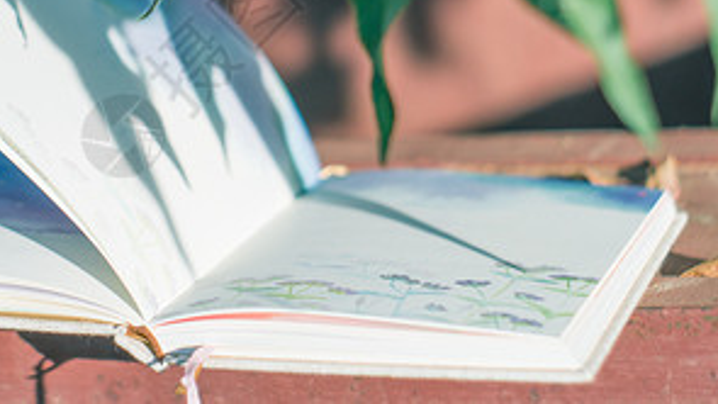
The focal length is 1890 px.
the book page at pixel (x=429, y=254) observed depth = 580 mm
